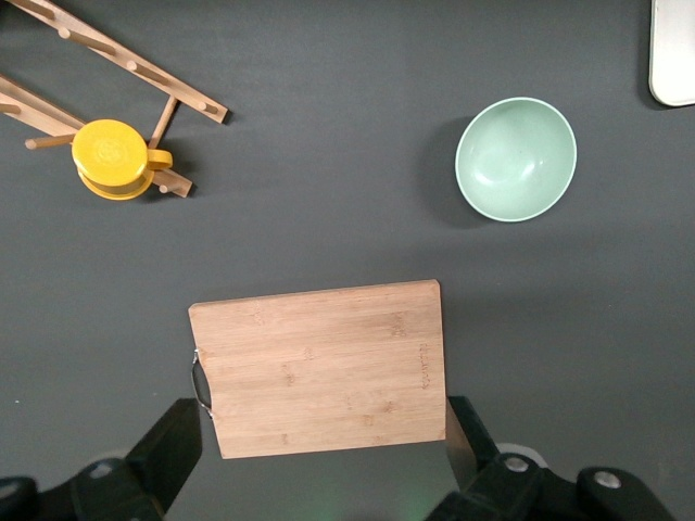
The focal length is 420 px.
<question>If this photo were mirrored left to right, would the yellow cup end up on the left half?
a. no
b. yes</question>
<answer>a</answer>
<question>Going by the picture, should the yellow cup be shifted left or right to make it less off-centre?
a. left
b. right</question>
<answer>b</answer>
